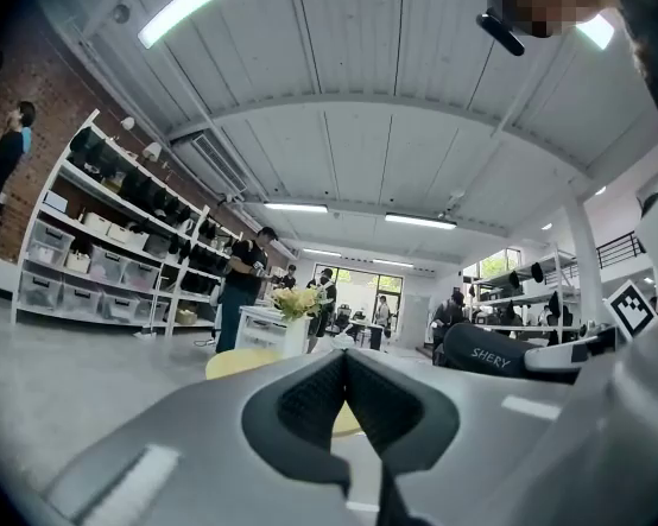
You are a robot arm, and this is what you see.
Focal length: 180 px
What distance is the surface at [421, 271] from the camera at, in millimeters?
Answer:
approximately 5682 millimeters
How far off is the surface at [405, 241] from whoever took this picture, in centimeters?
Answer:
approximately 446.5 centimeters
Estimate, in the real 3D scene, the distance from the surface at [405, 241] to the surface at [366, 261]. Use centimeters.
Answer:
approximately 153.4 centimeters
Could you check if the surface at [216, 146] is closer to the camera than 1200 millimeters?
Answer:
no
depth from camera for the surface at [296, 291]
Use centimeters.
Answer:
approximately 64.7 centimeters
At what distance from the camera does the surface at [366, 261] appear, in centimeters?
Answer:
approximately 563.8 centimeters
